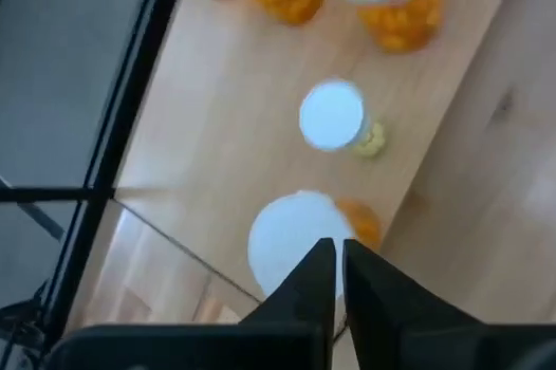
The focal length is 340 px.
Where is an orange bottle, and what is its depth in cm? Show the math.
Location: (402, 22)
Edge pixels: (368, 28), (441, 23)
Span in the image = √((441 - 368)² + (28 - 23)²) = 73 px
True span ≈ 3.7 cm
Depth = focal length · true span / span in the image = 340 · 3.7 / 73 = 17.2 cm
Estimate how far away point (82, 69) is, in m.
1.740
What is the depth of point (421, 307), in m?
0.063
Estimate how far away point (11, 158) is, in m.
2.059
